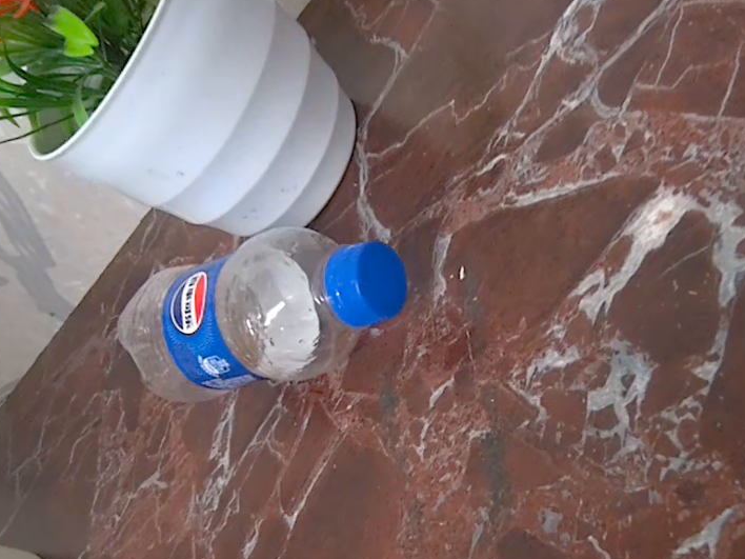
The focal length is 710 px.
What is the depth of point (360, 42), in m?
0.410
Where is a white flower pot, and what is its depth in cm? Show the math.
Location: (222, 123)
Endpoints: (138, 44), (343, 170)
Span in the image = √((343 − 138)² + (170 − 44)²) = 241 px
Actual span ≈ 11.0 cm
Distance from the camera = focal length × actual span / span in the image = 710 × 11.0 / 241 = 32.4 cm
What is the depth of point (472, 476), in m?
0.261
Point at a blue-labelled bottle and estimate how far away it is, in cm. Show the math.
Location: (236, 321)
Endpoints: (241, 246), (290, 380)
Span in the image = √((290 − 241)² + (380 − 246)²) = 143 px
Actual span ≈ 5.6 cm
Distance from the camera = focal length × actual span / span in the image = 710 × 5.6 / 143 = 27.8 cm
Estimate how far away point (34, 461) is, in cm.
51.0
